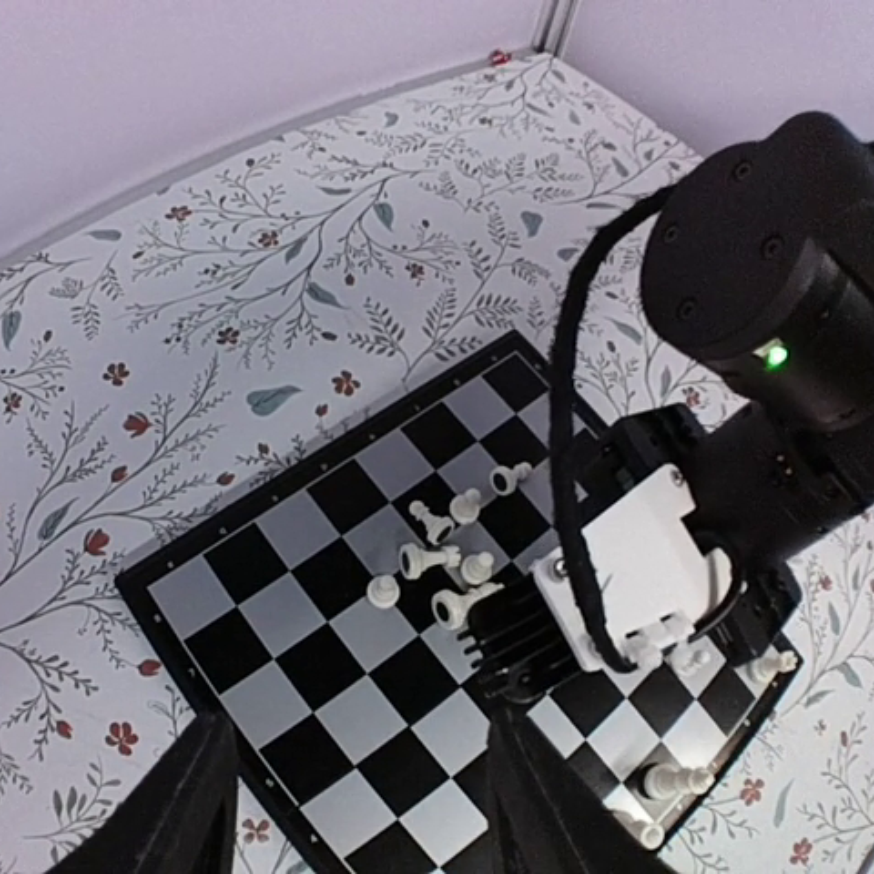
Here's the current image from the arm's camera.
Query: In this picture, how far from the camera is the chessboard near column 355, row 705? Report lengths in inches.
Result: Around 10.7 in.
Query: How far would the fingers have to move in a straight line to touch the white pawn near column 416, row 559? Report lengths in inches.
Result: Around 7.9 in, I'd say.
